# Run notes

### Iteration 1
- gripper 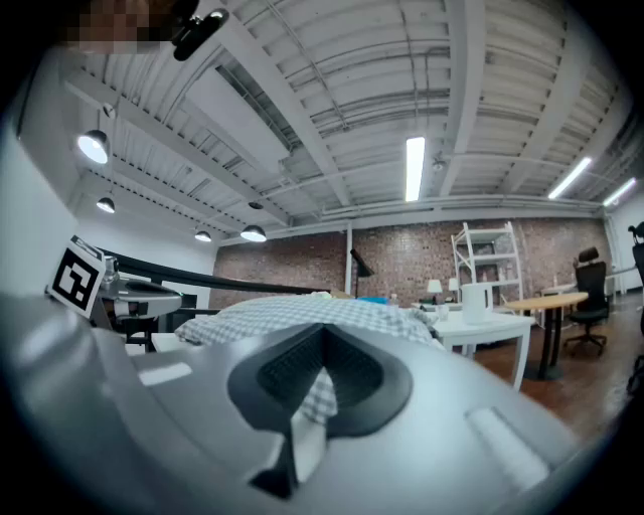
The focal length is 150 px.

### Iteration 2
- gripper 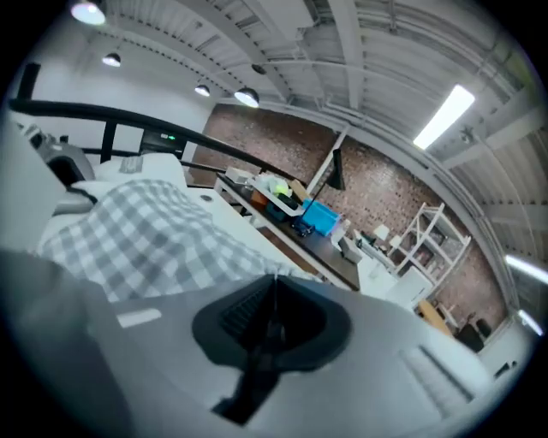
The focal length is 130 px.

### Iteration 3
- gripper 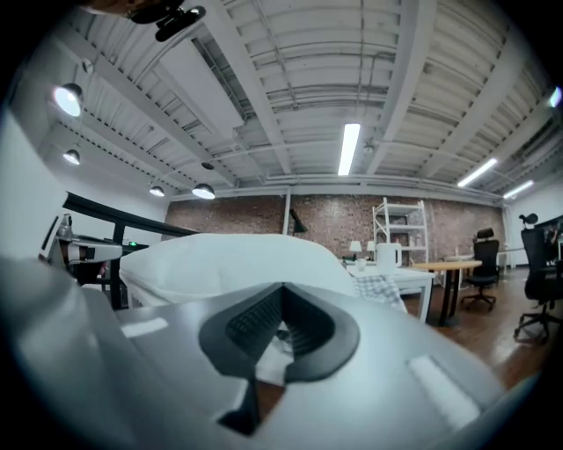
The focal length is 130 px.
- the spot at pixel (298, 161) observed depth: 3.02 metres
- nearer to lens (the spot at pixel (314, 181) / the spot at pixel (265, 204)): The spot at pixel (314, 181)
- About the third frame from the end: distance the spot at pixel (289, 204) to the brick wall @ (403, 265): 2.98 metres
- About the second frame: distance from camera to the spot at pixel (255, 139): 3.49 metres
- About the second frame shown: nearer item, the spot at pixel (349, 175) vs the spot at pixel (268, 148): The spot at pixel (349, 175)
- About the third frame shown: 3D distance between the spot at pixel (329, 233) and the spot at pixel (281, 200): 1.52 metres
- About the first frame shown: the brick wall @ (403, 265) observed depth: 2.77 metres
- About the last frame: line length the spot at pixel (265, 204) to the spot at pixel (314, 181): 1.47 metres
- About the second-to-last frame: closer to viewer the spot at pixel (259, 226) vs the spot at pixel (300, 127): The spot at pixel (259, 226)
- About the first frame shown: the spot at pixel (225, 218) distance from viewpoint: 4.29 metres
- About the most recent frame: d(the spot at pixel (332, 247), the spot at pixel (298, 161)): 2.19 metres
